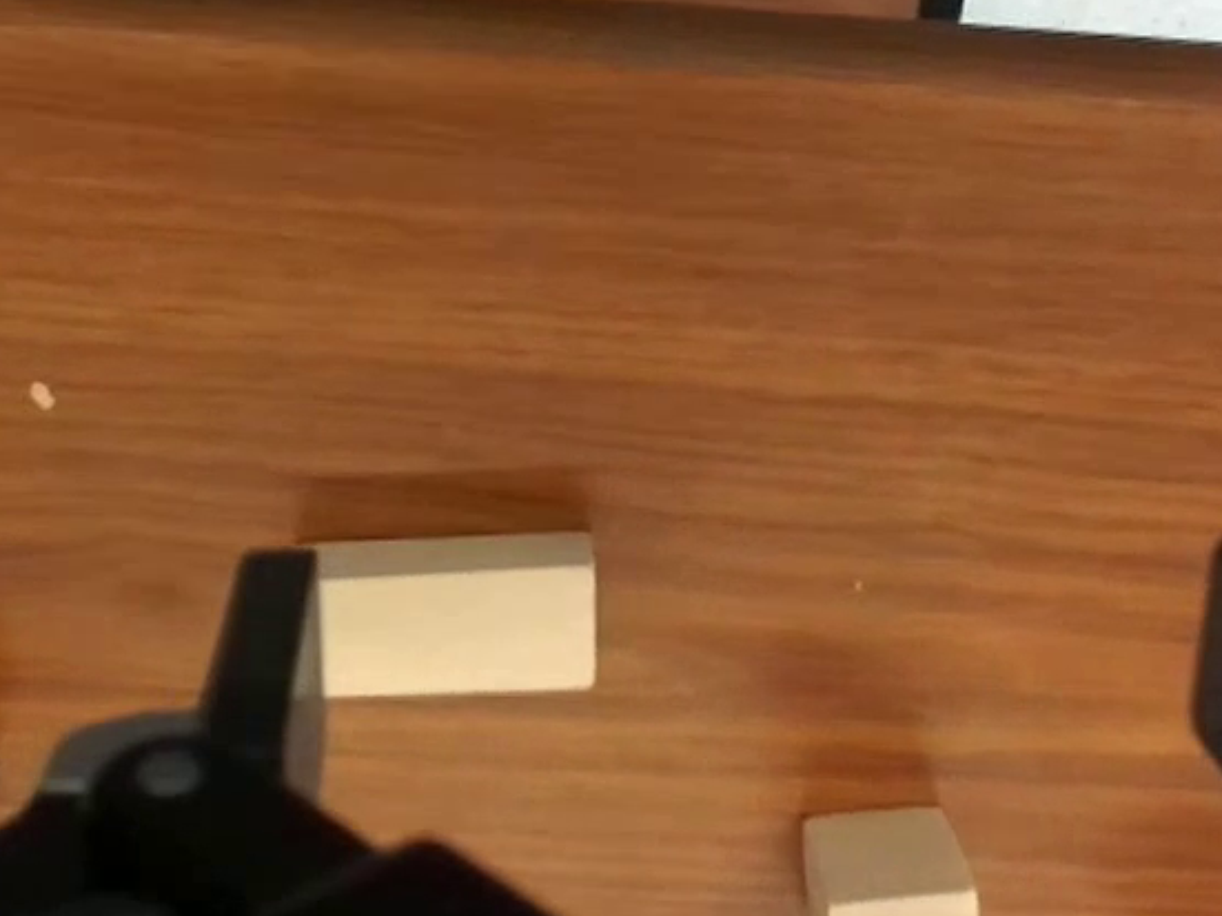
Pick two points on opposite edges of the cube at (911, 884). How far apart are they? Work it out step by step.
Actual span ≈ 3.4 cm
Edges: (806, 884), (974, 884)
Span in pixels = 974 - 806 = 168 px
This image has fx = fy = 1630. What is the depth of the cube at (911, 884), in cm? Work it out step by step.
Distance from the camera = focal length * actual span / span in pixels = 1630 * 3.4 / 168 = 33.0 cm
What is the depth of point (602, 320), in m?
0.31
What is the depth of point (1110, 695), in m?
0.35
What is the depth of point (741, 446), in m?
0.32
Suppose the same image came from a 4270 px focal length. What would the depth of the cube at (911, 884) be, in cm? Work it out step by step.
Distance from the camera = focal length * actual span / span in pixels = 4270 * 3.4 / 168 = 86.4 cm
